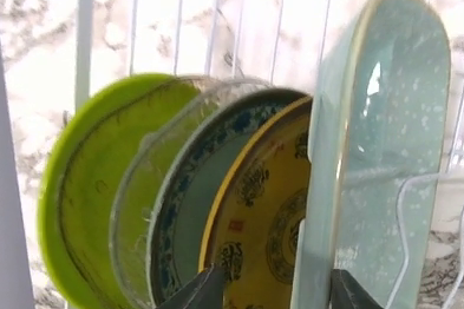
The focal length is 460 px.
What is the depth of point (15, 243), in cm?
47.8
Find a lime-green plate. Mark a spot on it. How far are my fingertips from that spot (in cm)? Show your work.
Where the fingertips would meet: at (276, 279), depth: about 14.9 cm
Lime-green plate: at (95, 150), depth: about 24.3 cm
Forward = object depth - fingertip depth = 24.3 - 14.9 = 9.4 cm
Right of the fingertips: about -10.0 cm
Down from the fingertips: about -5.6 cm
Straight-line distance = sqrt(forward^2 + right^2 + down^2) = sqrt(9.4^2 + (-10.0)^2 + (-5.6)^2) = 14.8 cm
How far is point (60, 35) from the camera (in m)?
0.397
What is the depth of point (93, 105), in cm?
24.5
